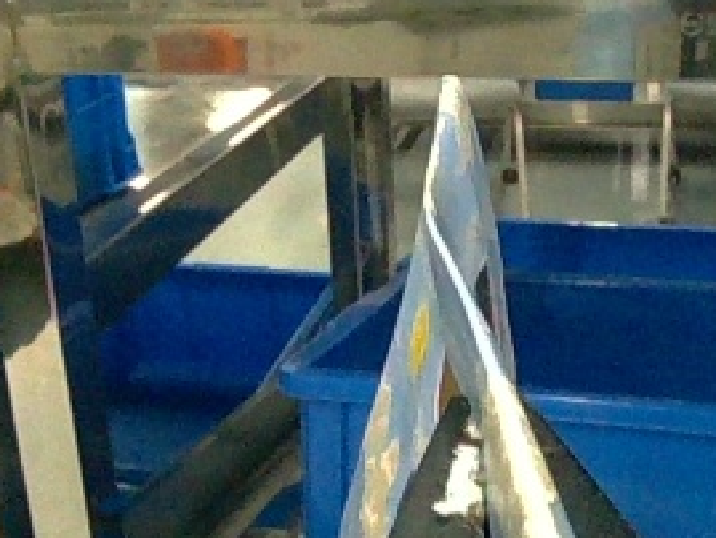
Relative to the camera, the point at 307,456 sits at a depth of 0.680 m.
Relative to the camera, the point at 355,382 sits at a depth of 0.647 m.
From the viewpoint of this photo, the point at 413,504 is 0.082 m away.
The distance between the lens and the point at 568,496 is 0.082 m.
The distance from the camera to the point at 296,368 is 0.663 m.
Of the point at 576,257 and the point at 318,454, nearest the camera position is the point at 318,454.
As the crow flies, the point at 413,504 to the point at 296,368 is 0.585 m.
